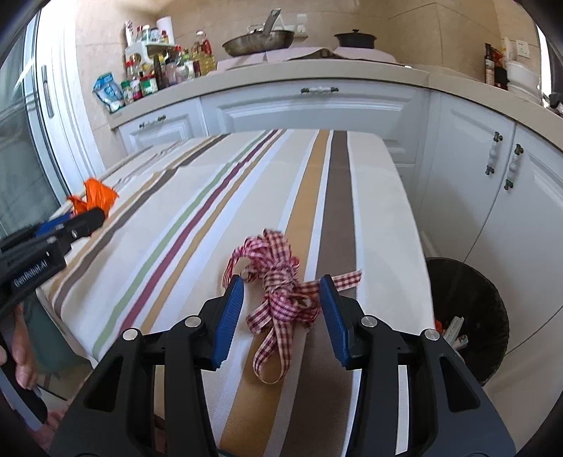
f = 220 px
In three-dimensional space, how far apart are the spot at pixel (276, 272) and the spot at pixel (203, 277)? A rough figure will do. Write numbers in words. Seven centimetres.
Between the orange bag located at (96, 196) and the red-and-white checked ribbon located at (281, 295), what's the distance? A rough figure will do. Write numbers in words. Seventeen centimetres.
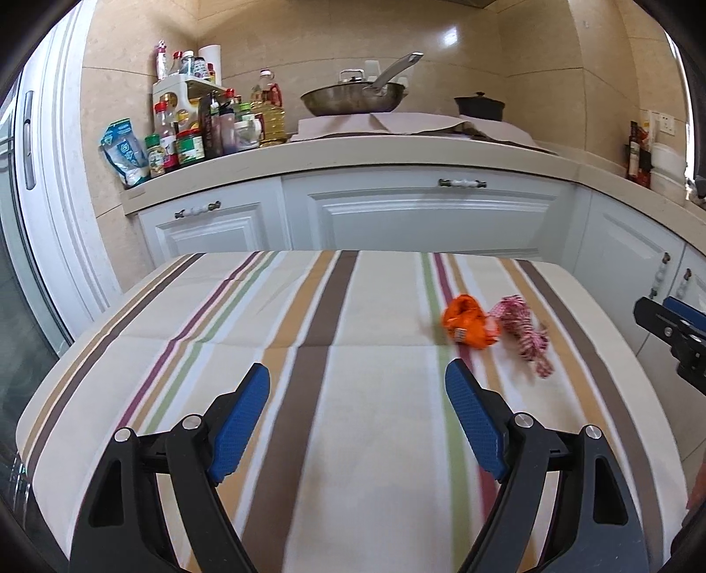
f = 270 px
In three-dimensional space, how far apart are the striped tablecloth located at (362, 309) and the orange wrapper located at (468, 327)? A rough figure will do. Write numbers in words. Twelve centimetres.
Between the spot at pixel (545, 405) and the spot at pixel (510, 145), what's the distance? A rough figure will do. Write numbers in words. Sixty-three centimetres.
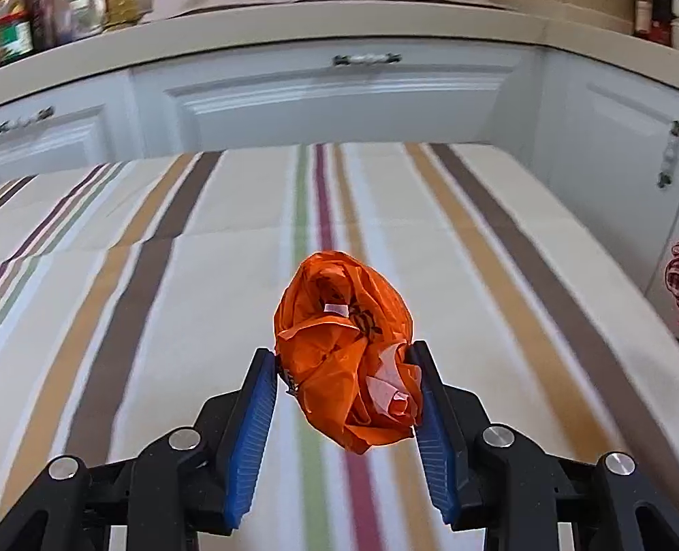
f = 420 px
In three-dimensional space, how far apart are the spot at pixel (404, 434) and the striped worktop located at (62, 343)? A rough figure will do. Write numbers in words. Twenty-four centimetres.
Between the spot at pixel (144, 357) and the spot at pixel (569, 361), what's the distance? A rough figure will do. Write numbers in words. Twenty-five centimetres.
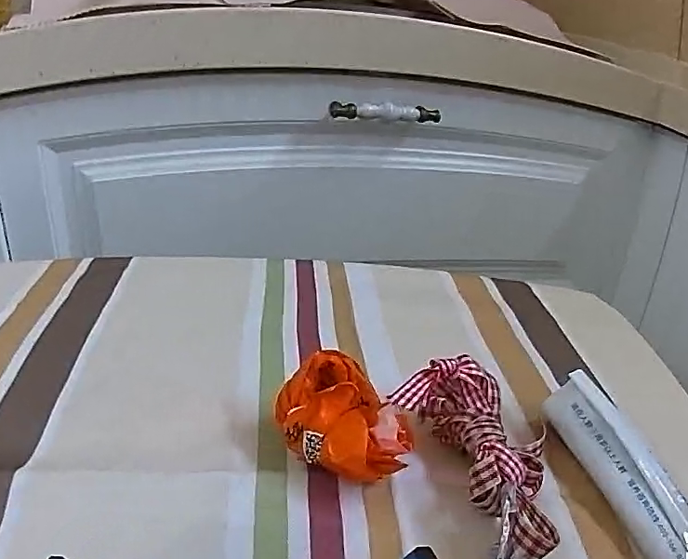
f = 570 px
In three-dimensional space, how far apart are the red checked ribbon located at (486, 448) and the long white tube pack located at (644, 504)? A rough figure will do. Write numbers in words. Seven centimetres.
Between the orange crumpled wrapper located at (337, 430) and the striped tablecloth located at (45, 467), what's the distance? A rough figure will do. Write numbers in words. Twelve centimetres.
